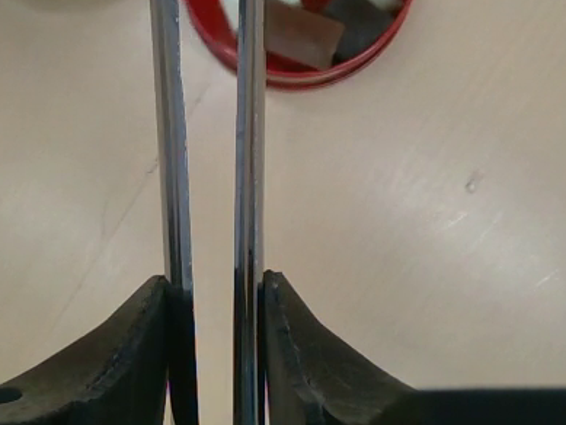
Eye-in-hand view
depth from camera for point column 485, row 252
(Unit: inches) 11.7
For the log: distance between point column 438, row 19 and point column 563, row 8? (Unit: inches) 2.3
Determine whether point column 384, row 61 is positioned at a distance of less than 5 inches from the camera. Yes or no? No
